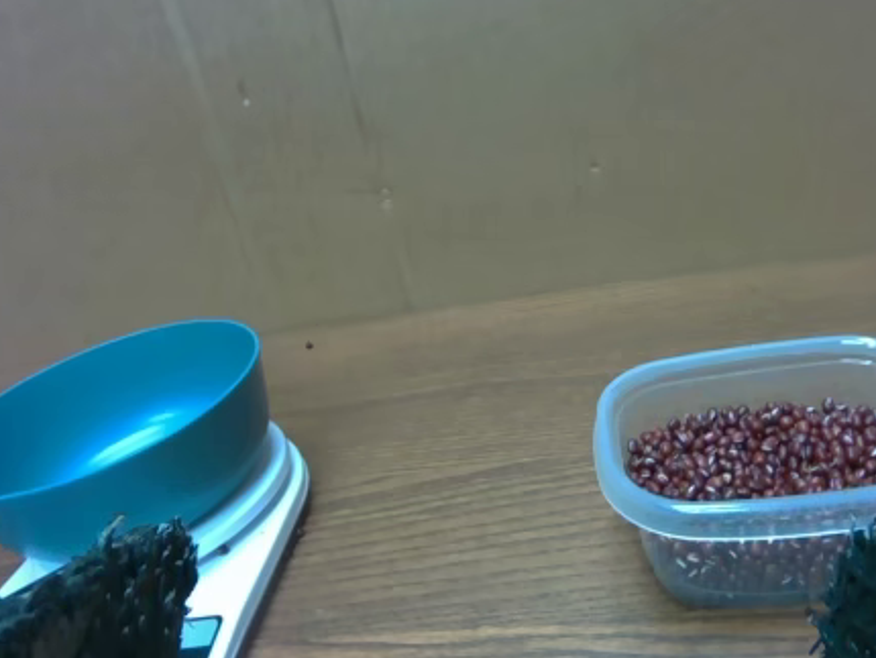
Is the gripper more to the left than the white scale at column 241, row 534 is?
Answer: nope
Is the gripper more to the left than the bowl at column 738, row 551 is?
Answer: yep
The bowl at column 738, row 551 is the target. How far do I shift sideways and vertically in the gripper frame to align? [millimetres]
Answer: The in-plane displacement from the gripper axis to the bowl at column 738, row 551 amounts to 84 mm to the right and 115 mm down.
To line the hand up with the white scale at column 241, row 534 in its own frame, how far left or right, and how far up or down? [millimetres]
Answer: In the gripper frame, pointing the fingers straight at the white scale at column 241, row 534 calls for a shift of 150 mm to the left and 180 mm down.
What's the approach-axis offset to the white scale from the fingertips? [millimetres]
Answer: Along where the gripper points, the separation between its tips and the white scale is 201 mm.
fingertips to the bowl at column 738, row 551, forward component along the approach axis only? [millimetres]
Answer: The forward offset of the bowl at column 738, row 551 from the gripper's fingertips along the approach axis is 123 mm.
